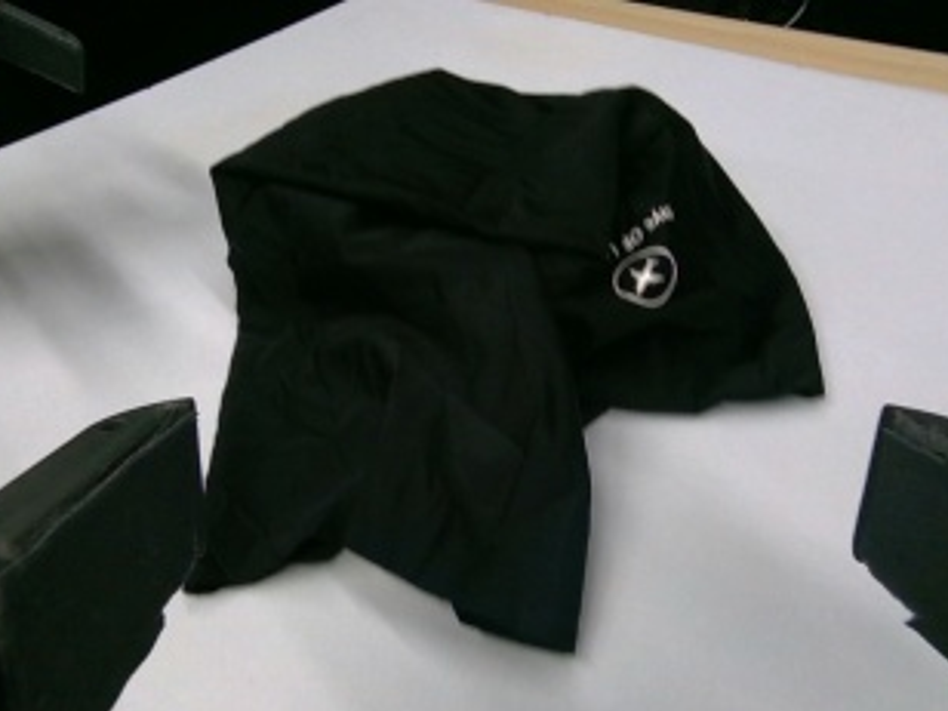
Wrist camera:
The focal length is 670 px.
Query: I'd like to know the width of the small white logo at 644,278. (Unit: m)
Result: 0.022 m
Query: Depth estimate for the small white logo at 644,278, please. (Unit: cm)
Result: 22.9 cm
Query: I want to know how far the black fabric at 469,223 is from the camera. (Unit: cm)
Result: 23.0 cm
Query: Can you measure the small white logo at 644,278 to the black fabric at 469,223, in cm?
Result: 6.3 cm
